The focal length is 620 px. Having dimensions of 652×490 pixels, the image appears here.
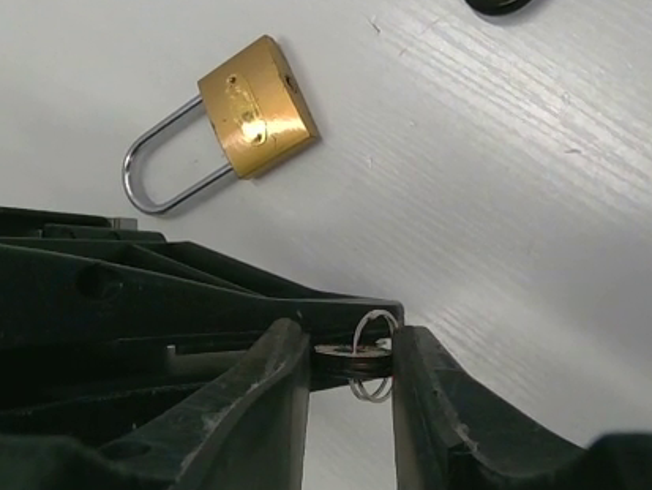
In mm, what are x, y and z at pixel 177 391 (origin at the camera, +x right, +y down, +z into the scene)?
(-36, 35, 152)

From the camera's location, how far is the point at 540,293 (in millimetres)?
263

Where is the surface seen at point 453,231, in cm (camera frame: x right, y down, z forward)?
(5.8, -0.6, 27.9)

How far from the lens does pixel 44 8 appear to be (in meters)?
0.38

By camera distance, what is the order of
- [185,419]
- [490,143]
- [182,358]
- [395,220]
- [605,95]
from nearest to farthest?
[185,419], [182,358], [605,95], [490,143], [395,220]

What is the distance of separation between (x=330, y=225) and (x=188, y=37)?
5.12 inches

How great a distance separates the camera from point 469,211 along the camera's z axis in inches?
10.84

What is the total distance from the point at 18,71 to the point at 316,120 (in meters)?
0.21

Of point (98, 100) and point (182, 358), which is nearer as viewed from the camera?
point (182, 358)

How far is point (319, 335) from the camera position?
0.16 m

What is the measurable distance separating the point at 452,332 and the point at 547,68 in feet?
0.40

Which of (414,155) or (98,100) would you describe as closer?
(414,155)

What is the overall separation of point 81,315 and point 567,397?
8.13 inches

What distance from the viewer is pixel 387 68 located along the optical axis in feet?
0.95

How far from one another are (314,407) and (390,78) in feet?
0.54

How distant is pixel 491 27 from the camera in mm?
268

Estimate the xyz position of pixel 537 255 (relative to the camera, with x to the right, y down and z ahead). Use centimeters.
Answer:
(9.2, 0.4, 26.3)

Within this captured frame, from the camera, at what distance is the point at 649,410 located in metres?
0.25

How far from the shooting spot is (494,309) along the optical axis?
27.2 cm

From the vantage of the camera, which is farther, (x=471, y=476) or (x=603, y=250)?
(x=603, y=250)

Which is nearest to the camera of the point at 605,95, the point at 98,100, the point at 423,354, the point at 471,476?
the point at 471,476

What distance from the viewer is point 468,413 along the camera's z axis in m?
0.09

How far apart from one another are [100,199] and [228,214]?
3.45 inches
